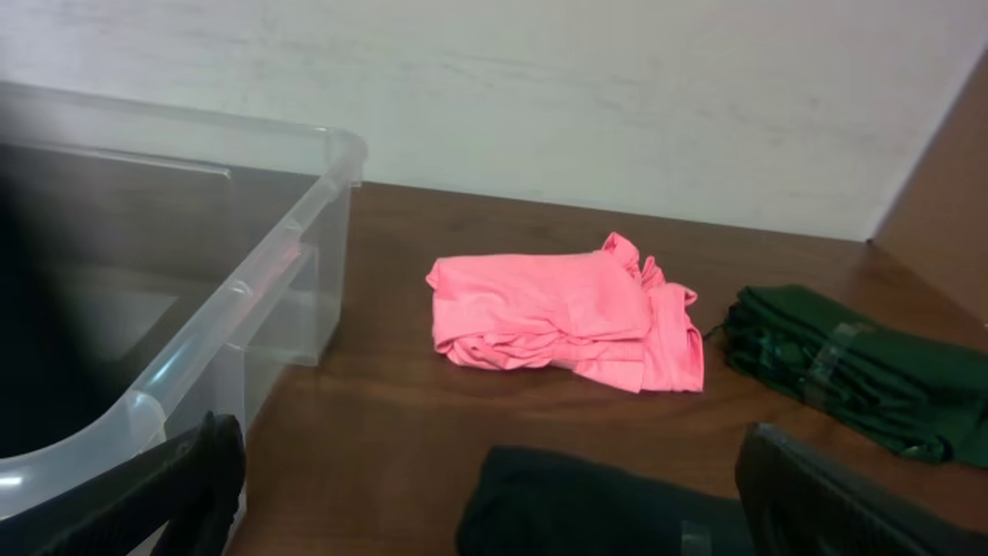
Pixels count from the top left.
**Question:** how to center the jaws on the dark folded garment seen at (601, 502)? left or right, up or down, how much
In centimetres, please. No need to be exact.
**Answer:** Right by 5 centimeters, then down by 13 centimeters

**Question:** how far forward must the claw go to be level with the dark folded garment seen at (601, 502)
In centimetres, please. No need to be exact.
**Answer:** 11 centimeters

